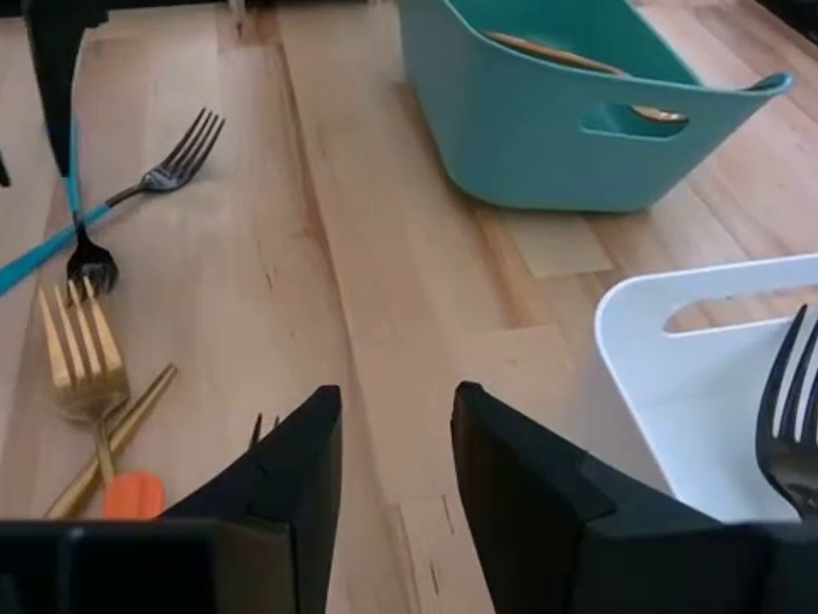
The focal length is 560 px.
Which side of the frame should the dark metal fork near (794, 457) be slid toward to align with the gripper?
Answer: left
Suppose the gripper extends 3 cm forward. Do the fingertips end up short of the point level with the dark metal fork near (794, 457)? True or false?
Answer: True.
